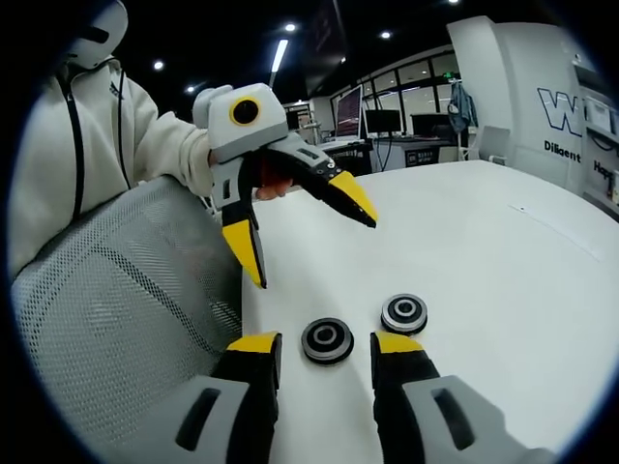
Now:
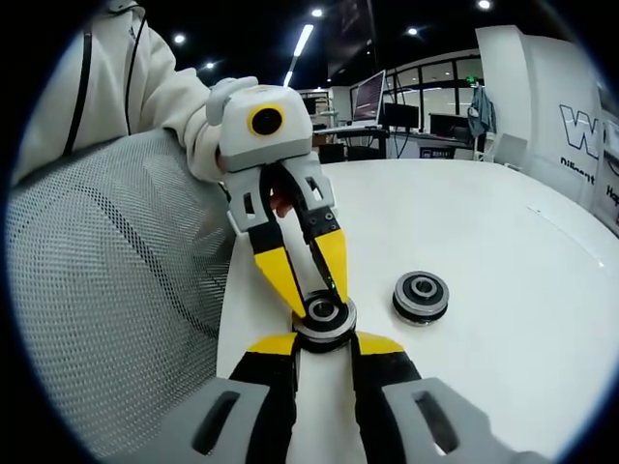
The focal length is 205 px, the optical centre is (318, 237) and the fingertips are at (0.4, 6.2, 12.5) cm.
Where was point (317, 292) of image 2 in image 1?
[319, 321]
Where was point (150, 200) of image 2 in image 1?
[160, 246]
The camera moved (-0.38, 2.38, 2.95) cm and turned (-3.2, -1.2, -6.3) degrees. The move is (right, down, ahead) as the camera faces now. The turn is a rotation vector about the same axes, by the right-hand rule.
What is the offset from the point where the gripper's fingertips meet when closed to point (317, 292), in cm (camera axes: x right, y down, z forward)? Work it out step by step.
Same point in image 1: (319, 321)
Lens distortion: too large to triangulate
Depth ~ 14.0 cm
Right of the camera = (x - centre x) * depth / focal length = (317 - 318) * 14.0 / 205 = -0.1 cm
Down from the camera = (y - centre y) * depth / focal length = (292 - 237) * 14.0 / 205 = 3.8 cm
From the fingertips = (right, down, depth) - fingertips = (-0.1, 3.8, 14.0) - (0.4, 6.2, 12.5) = (-0.5, -2.4, 1.5) cm
Between the fingers? no
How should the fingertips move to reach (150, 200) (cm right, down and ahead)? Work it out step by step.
Same point in image 1: (160, 246)
Lens distortion: too large to triangulate
Depth ~ 15.0 cm
Right of the camera ~ -16.7 cm
Down from the camera ~ -3.7 cm
From the fingertips = (right, down, depth) - fingertips = (-16.7, -3.7, 15.0) - (0.4, 6.2, 12.5) = (-17.1, -9.9, 2.5) cm
Between the fingers? no
